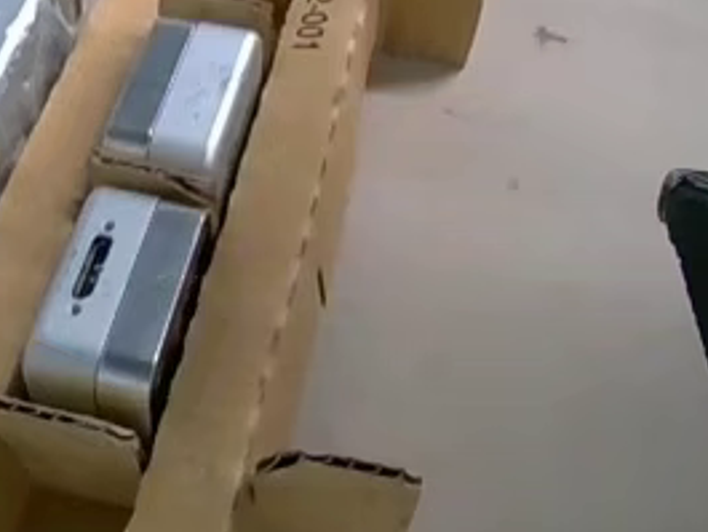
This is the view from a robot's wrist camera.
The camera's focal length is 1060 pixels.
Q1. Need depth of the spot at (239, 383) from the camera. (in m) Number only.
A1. 0.172

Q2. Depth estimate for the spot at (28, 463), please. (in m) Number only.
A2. 0.177

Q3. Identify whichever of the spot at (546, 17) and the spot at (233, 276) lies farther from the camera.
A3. spot at (546, 17)

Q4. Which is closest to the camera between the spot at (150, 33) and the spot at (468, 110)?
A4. spot at (150, 33)

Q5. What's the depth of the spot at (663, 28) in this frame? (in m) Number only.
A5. 0.282

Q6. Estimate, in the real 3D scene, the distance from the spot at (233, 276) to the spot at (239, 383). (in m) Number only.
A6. 0.022

